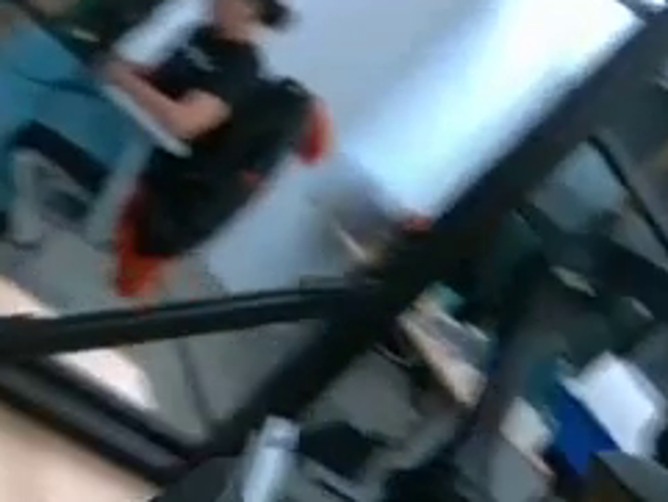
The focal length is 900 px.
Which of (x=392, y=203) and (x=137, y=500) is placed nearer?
(x=137, y=500)

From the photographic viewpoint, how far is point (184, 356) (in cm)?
372.1

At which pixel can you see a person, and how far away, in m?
[198,95], 2.451 m

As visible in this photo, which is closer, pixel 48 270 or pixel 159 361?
pixel 48 270

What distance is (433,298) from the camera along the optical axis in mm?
691

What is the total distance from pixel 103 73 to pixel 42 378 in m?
1.820

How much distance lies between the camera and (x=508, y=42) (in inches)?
181.49

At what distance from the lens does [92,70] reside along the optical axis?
2.346 meters

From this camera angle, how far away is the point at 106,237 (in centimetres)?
244.1

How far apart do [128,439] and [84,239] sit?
205.6 centimetres

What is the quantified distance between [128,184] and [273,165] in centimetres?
39.7

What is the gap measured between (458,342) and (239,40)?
1.925 metres

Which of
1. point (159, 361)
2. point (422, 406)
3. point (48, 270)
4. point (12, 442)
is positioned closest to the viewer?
point (12, 442)

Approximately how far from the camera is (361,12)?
4621 mm

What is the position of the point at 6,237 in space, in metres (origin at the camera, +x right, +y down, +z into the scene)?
(-0.926, -0.036, 2.550)

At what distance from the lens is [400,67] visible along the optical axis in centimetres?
463.0

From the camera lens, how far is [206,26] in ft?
8.180

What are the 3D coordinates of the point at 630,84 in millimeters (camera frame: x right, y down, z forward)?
(214, -118, 661)
